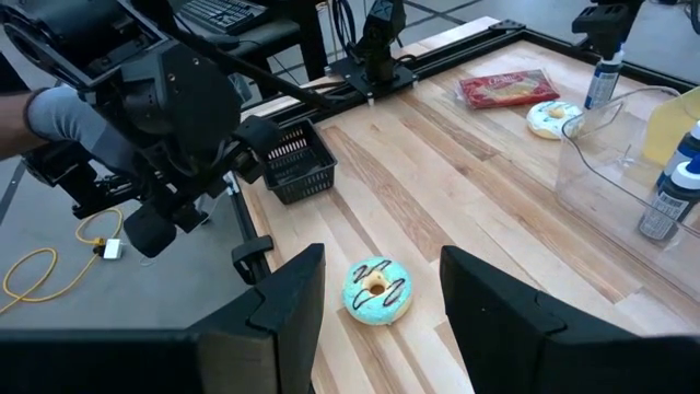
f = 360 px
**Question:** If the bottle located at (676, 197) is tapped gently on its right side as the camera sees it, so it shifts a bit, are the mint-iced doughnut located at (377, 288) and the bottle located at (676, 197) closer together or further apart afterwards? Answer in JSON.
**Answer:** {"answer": "closer together"}

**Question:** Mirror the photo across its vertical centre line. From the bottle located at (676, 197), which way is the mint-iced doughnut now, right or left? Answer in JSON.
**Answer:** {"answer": "right"}

